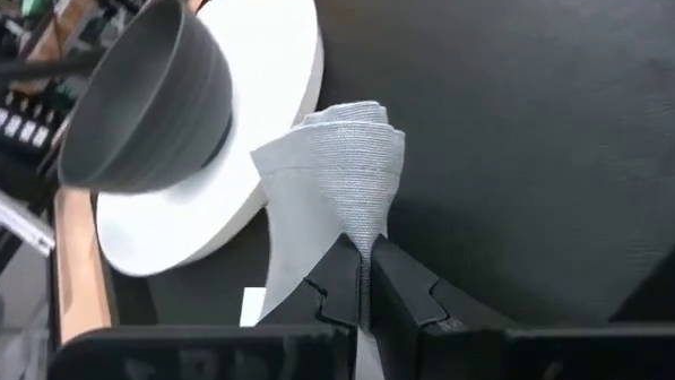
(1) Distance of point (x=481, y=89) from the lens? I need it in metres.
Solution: About 0.176 metres.
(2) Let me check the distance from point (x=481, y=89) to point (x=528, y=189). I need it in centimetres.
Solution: About 5.5 centimetres.
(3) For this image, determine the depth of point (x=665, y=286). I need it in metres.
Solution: About 0.113 metres.
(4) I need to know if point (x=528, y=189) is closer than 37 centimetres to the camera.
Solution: Yes.
